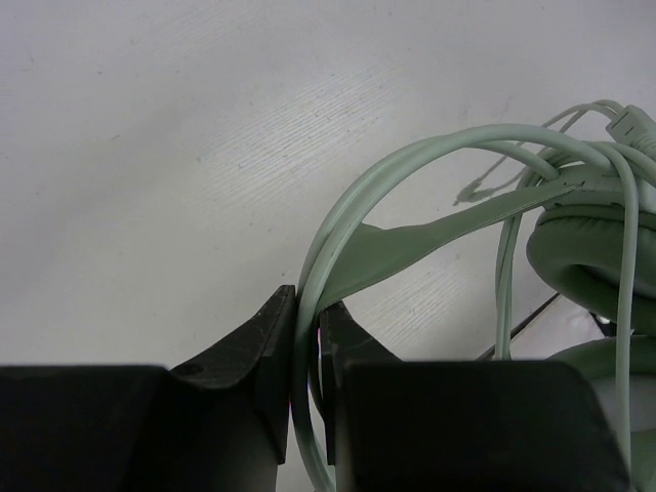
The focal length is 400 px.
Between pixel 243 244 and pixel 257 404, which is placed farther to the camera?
pixel 243 244

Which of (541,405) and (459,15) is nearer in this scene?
(541,405)

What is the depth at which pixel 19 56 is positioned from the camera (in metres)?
0.372

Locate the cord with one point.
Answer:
(410, 165)

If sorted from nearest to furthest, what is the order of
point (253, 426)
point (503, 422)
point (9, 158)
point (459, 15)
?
point (503, 422) < point (253, 426) < point (9, 158) < point (459, 15)

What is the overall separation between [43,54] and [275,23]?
226mm

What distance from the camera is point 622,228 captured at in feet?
0.517

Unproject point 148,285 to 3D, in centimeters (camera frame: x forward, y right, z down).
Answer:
(39.8, -18.2, 3.4)

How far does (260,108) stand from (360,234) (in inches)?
13.06

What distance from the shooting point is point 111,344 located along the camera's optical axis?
0.391m

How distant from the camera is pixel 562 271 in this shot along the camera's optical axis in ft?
0.628

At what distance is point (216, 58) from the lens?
412mm

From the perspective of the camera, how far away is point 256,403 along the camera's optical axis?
0.067 meters

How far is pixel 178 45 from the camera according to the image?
0.404m

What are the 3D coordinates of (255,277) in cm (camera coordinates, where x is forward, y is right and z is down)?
(42.2, -7.9, 2.7)

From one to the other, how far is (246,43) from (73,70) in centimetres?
17.0

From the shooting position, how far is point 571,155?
16.3 cm
